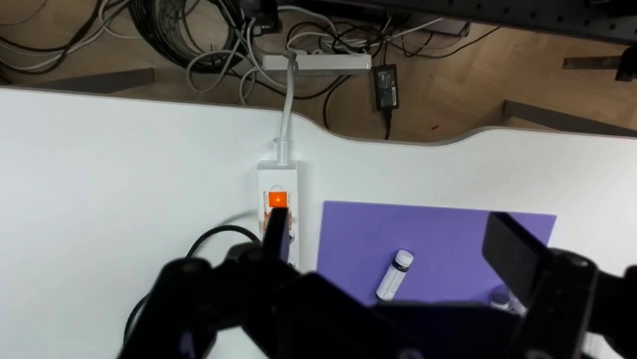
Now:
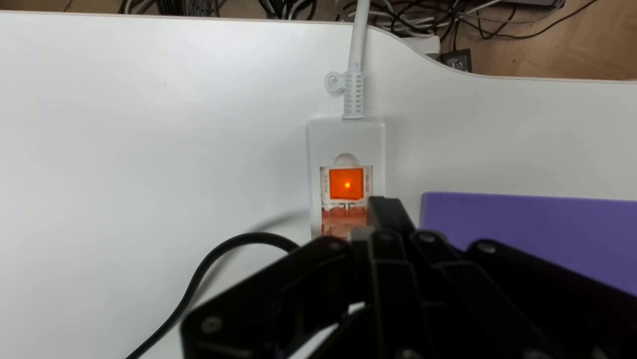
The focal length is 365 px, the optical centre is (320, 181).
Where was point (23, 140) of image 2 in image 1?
[83, 169]
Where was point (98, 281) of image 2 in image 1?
[127, 252]
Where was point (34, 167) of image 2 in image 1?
[89, 184]
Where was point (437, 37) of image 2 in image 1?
[369, 55]
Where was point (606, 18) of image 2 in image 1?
[499, 45]
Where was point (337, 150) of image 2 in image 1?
[272, 183]
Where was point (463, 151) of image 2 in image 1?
[344, 179]
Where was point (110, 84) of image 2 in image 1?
[140, 138]
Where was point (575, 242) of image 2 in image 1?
[404, 228]
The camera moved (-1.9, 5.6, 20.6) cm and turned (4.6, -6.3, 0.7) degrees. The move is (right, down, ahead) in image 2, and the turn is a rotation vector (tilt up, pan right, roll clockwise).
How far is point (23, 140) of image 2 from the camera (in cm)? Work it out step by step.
In image 1: (83, 169)
Lens distortion: small
Corrected for the turn = (83, 169) rotated by (-4.6, 6.3, -0.7) degrees = (136, 201)
Shift in x = 136 − 23 = 113 px
Pixels from centre = 136 − 320 = -184 px
Depth = (focal length × move right − pixels from centre × move ahead) ÷ shift = (365 × (-1.9) − (-184) × 20.6) ÷ 113 = (-693.5 − (-3790.4)) ÷ 113 = 3096.9 ÷ 113 = 27.4 cm
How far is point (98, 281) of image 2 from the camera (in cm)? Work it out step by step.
In image 1: (127, 252)
Lens distortion: small
Corrected for the turn = (127, 252) rotated by (-4.6, 6.3, -0.7) degrees = (174, 281)
Shift in x = 174 − 98 = 76 px
Pixels from centre = 174 − 320 = -146 px
Depth = (focal length × move right − pixels from centre × move ahead) ÷ shift = (365 × (-1.9) − (-146) × 20.6) ÷ 76 = (-693.5 − (-3007.6)) ÷ 76 = 2314.1 ÷ 76 = 30.4 cm
